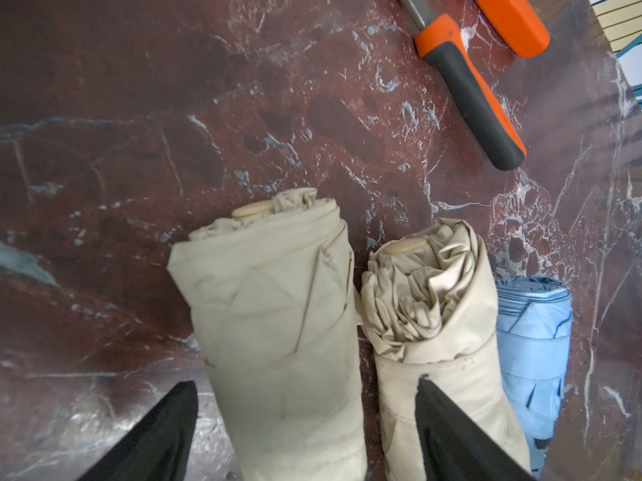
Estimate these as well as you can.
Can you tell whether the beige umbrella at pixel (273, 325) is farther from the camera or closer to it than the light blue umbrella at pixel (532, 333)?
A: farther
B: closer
B
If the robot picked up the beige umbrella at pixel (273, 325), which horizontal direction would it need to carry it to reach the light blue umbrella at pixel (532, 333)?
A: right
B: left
A
